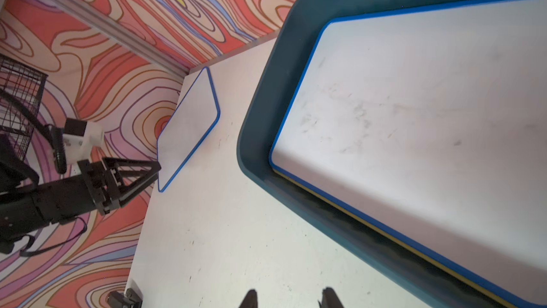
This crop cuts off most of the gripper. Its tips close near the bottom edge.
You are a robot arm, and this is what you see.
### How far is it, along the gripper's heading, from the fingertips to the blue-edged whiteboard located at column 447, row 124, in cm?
Approx. 12.3 cm.

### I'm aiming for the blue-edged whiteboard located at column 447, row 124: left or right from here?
Easy: right.

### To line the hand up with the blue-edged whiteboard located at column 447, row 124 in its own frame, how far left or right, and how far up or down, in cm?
It's 13.1 cm right and 4.3 cm up in the gripper's frame.

